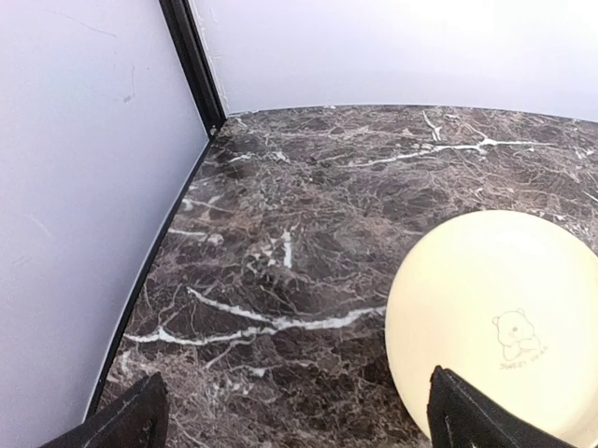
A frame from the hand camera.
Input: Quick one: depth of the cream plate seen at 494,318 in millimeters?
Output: 192
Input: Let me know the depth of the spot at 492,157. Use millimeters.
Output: 309
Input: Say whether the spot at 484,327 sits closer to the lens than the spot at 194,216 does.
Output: yes
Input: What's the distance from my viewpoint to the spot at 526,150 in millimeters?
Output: 308
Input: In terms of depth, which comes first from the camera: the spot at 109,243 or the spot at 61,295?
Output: spot at 61,295
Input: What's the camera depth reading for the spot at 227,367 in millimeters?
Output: 213
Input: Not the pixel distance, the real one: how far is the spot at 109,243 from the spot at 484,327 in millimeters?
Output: 348
